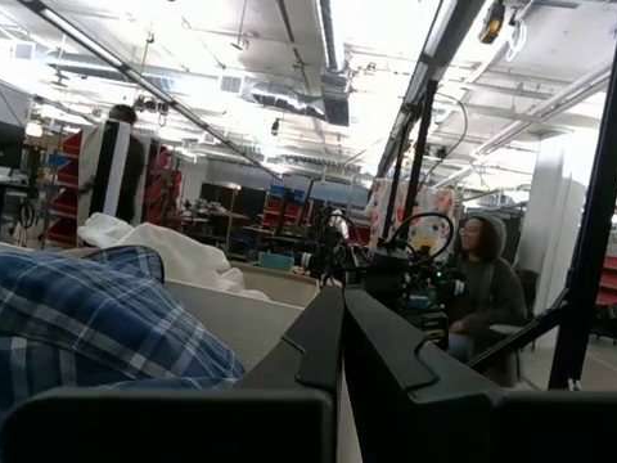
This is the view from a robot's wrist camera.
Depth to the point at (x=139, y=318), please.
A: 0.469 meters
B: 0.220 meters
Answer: B
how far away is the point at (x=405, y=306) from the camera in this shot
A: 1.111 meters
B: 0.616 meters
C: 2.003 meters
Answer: B
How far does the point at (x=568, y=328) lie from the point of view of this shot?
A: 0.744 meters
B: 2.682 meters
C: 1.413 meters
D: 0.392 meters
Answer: A
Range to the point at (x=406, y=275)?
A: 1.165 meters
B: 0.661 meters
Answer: B
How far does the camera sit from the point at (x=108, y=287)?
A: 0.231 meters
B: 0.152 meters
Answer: A
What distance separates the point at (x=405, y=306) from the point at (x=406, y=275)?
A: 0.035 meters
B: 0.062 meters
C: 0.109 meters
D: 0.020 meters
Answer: B
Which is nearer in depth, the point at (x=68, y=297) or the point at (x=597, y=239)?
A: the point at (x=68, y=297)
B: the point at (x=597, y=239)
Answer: A
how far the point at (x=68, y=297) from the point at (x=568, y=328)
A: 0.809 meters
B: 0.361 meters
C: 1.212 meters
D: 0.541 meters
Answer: A
